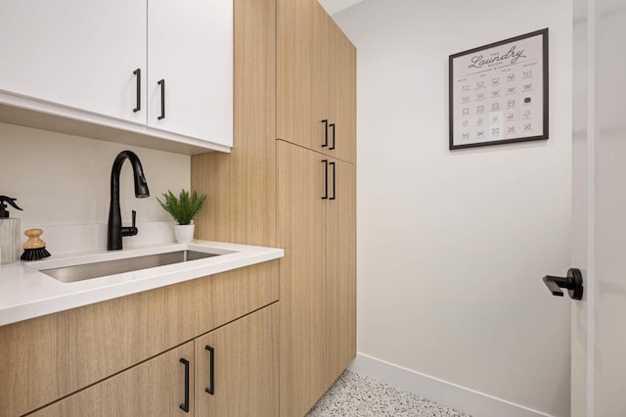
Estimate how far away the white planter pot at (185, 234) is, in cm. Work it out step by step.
Edges: (174, 232), (194, 232)
Real span across the line of sight ≈ 10.4 cm
Span in the image = 194 - 174 = 20 px
Focal length ≈ 270 px
Distance = focal length × real span / span in the image = 270 × 10.4 / 20 = 140.4 cm
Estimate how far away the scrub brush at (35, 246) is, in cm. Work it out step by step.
Edges: (35, 228), (35, 260)
Real span across the line of sight ≈ 11.6 cm
Span in the image = 260 - 228 = 32 px
Distance = focal length × real span / span in the image = 270 × 11.6 / 32 = 97.9 cm
